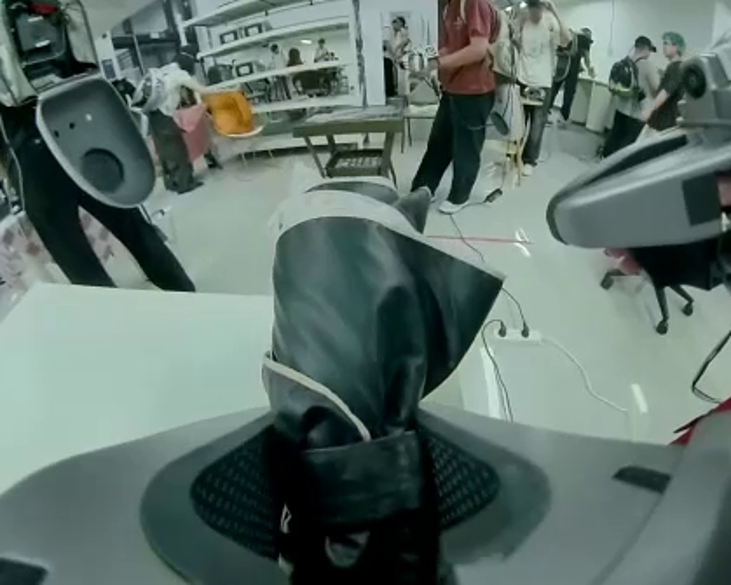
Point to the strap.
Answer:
(362, 468)

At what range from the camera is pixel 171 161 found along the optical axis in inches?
84.41

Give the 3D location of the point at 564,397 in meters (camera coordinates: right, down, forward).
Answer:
(0.782, 0.415, 0.887)

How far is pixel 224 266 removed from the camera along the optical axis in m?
1.473

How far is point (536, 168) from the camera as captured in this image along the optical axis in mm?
2375

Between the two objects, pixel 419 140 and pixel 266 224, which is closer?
pixel 266 224

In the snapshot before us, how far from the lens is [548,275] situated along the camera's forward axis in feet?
4.394

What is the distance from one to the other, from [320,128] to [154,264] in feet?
3.519

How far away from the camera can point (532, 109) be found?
1926mm

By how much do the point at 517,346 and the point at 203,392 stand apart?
1.179 metres

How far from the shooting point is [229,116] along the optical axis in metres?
2.072

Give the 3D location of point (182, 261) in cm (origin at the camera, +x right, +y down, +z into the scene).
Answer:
(-124.0, -20.3, 153.0)

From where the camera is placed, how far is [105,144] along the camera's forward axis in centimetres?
51.5

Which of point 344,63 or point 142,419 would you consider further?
point 344,63

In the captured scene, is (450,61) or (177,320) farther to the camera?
(450,61)

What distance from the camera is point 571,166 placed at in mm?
2468

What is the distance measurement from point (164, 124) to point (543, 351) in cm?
338.1

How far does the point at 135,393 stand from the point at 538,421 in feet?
3.712
